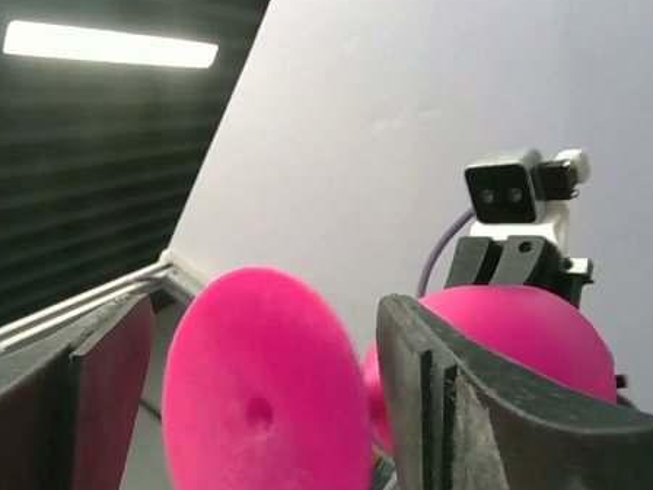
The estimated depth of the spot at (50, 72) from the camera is 199.8cm.
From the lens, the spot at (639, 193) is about 65.7cm away.
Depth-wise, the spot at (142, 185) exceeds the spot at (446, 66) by 220.9cm.
